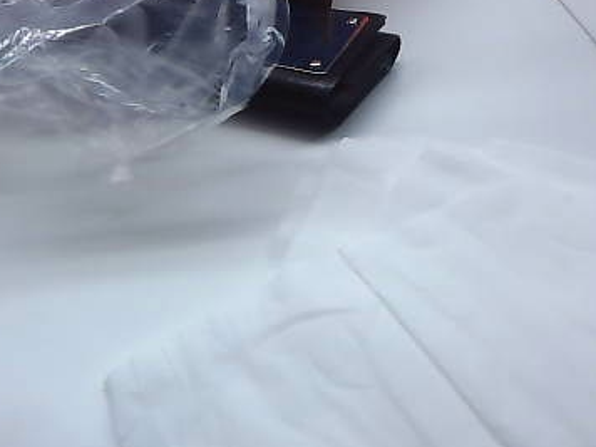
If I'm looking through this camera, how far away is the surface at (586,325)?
Roughly 25.6 cm.
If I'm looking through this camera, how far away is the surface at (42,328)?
Roughly 27.9 cm.
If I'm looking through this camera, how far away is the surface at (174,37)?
Roughly 31.6 cm.
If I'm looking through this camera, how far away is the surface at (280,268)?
Roughly 29.4 cm.
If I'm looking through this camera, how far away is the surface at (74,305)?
Roughly 28.8 cm.
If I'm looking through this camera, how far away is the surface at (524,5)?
Roughly 46.1 cm.
